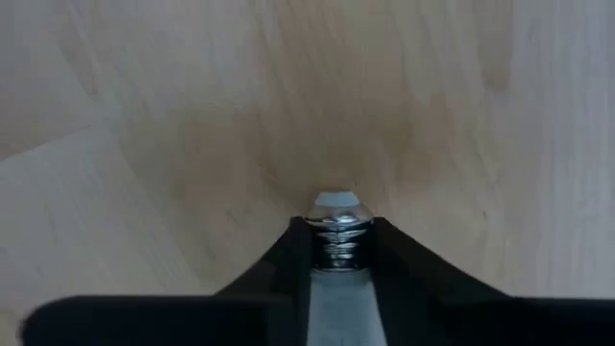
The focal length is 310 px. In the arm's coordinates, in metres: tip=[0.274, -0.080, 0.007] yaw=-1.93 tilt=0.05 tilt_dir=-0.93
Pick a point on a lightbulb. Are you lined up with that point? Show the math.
Lightbulb: pixel (338, 226)
Where the gripper would land: (340, 226)
Error right in the picture ≈ -0.002 m
Error up in the picture ≈ 0.006 m
Picture right, in the arm's axes = (cos(yaw), sin(yaw)) = (cos(-1.93), sin(-1.93)) = (-0.352, -0.936)
Picture up, in the arm's axes = (-sin(yaw), cos(yaw)) = (0.936, -0.352)
Move = error right × picture right + error up × picture up = -0.002 × (-0.352, -0.936) + 0.006 × (0.936, -0.352) = (0.006, 0.000) m
New position = tip + move = (0.274, -0.080) + (0.006, 0.000) = (0.280, -0.080) m
Length of the move = √(0.006² + 0.000²) = 0.006 m
Lined up (within 0.02 m)? 0.006 < 0.02, so yes
